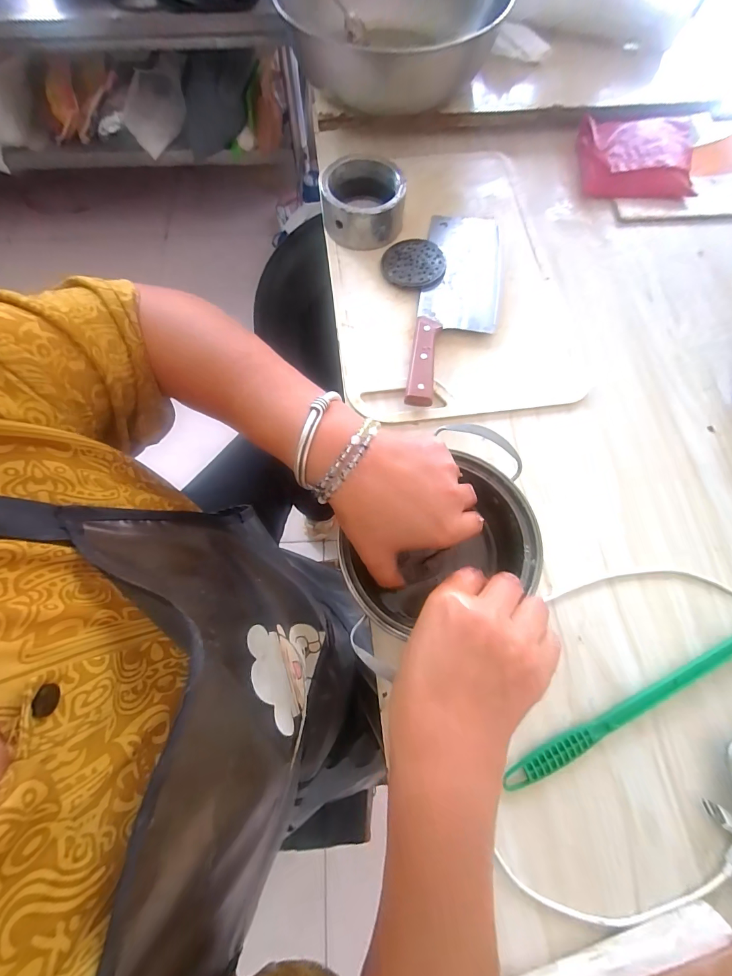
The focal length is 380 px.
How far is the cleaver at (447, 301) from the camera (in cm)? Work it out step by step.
Edge pixels: (457, 217), (431, 406)
Real size: about 22.9 cm
Size in pixels = sqrt((457 - 431)^2 + (406 - 217)^2) = 191 px
Depth = focal length * real size / size in pixels = 380 * 22.9 / 191 = 45.6 cm
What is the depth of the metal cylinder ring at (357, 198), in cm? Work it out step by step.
Edge pixels: (362, 157), (362, 251)
Real size: about 11.9 cm
Size in pixels = 251 - 157 = 94 px
Depth = focal length * real size / size in pixels = 380 * 11.9 / 94 = 48.1 cm
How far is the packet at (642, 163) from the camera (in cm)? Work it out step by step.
Edge pixels: (577, 155), (692, 155)
Real size: about 15.9 cm
Size in pixels = 692 - 577 = 115 px
Depth = focal length * real size / size in pixels = 380 * 15.9 / 115 = 52.5 cm
